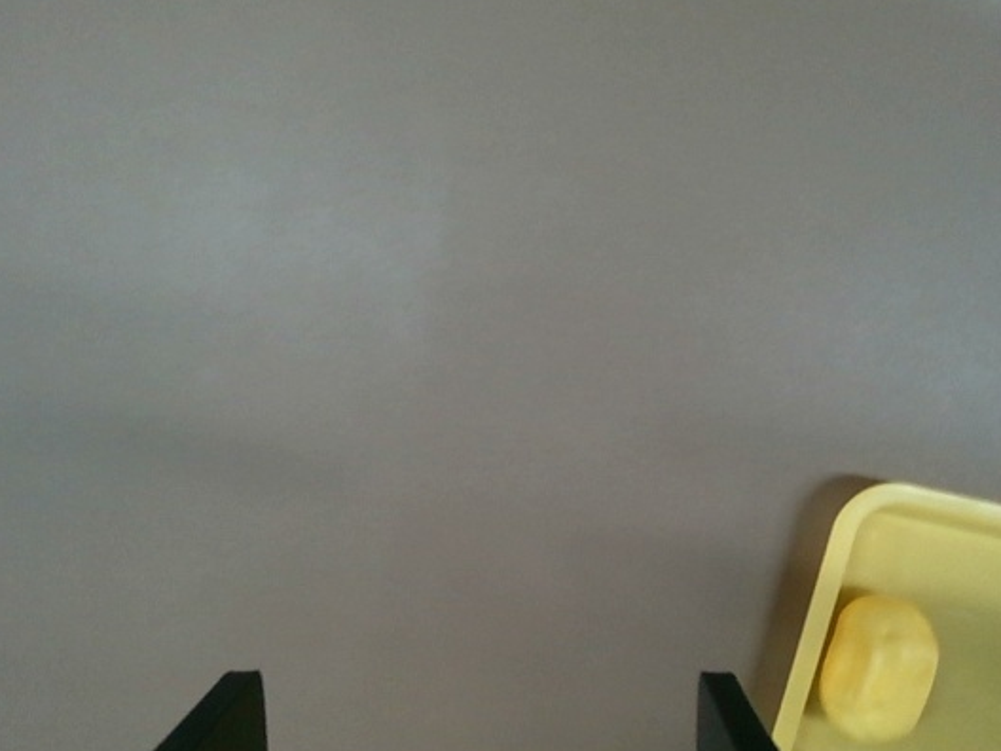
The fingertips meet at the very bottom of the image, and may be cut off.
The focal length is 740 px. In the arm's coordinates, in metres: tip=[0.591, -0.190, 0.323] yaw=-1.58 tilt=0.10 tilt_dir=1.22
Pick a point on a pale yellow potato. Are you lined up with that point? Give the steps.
Pale yellow potato: at (884, 653)
Going straight down, the gripper lands at: (558, 510)
Error right in the image ≈ 0.196 m
Error up in the image ≈ -0.086 m
Image right, in the arm's axes = (cos(yaw), sin(yaw)) = (cos(-1.58), sin(-1.58)) = (-0.009, -1.000)
Image up, in the arm's axes = (-sin(yaw), cos(yaw)) = (1.000, -0.009)
Move = error right * image right + error up * image up = 0.196 * (-0.009, -1.000) + (-0.086) * (1.000, -0.009) = (-0.088, -0.195) m
Goal = tip + move = (0.591, -0.190) + (-0.088, -0.195) = (0.503, -0.385) m
Distance to move = sqrt((-0.088)^2 + (-0.195)^2) = 0.214 m
Lined up (within 0.02 m)? 0.214 >= 0.02, so no
